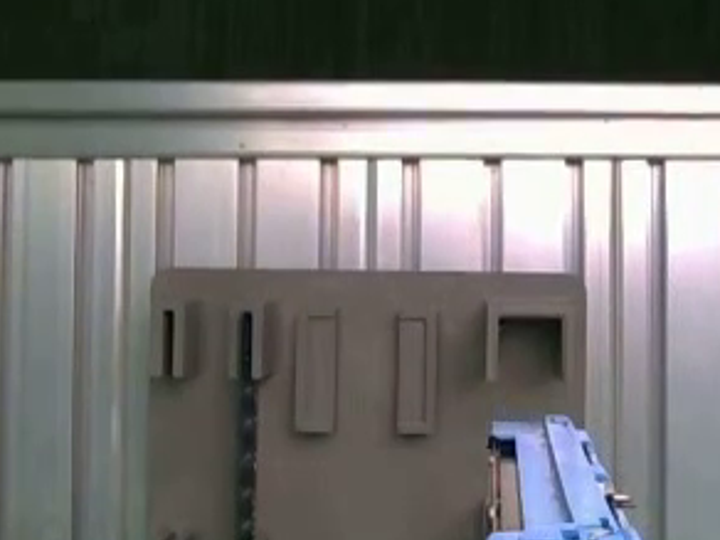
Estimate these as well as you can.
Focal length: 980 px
is the spot at (6, 432) nearer to camera compared to the spot at (353, 11)
Return a boolean. true
How far does the spot at (353, 11) sit from the spot at (247, 331), in centimetres? No need to be exact. Leave out the unit. 91
Depth of the spot at (267, 489) from the viewer, in centimetres? No need to be exact. Leave out the unit. 47
